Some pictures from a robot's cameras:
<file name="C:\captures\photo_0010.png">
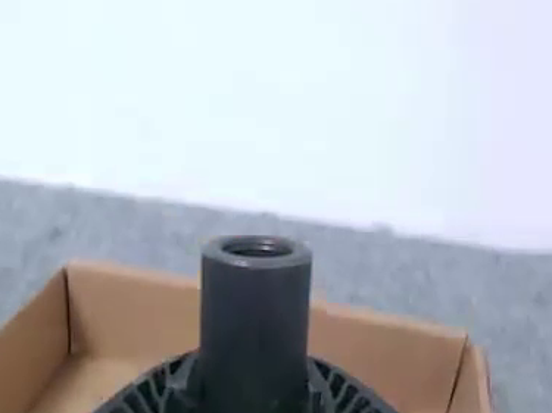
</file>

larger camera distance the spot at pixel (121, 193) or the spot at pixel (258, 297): The spot at pixel (121, 193)
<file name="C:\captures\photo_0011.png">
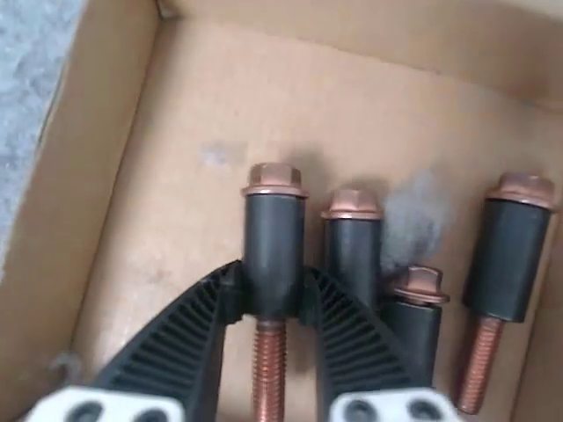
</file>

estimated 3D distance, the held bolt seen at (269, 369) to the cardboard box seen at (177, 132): 85 millimeters
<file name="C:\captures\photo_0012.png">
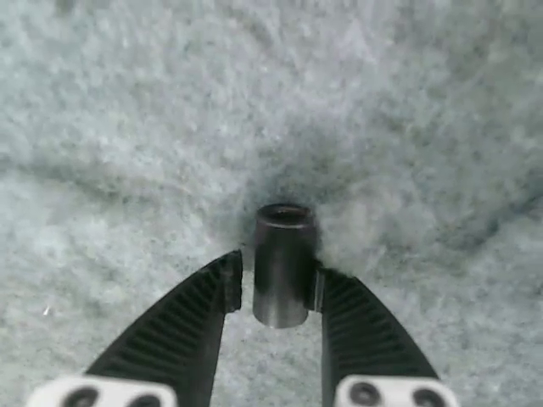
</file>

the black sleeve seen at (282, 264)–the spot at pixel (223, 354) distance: 53 millimeters
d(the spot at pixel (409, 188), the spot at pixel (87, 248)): 106 millimeters
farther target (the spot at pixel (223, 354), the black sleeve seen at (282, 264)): The spot at pixel (223, 354)
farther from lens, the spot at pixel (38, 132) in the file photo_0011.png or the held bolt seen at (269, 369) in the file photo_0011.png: The spot at pixel (38, 132) in the file photo_0011.png
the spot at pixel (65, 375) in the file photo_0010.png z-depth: 253 millimeters
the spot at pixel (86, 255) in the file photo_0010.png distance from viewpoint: 346 millimeters
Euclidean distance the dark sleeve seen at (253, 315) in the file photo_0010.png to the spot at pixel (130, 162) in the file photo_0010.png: 312 millimeters
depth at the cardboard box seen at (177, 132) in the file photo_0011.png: 141 millimeters
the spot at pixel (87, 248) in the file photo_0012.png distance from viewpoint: 127 millimeters
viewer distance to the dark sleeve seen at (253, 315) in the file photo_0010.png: 108 millimeters
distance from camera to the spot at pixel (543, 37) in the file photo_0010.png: 332 millimeters
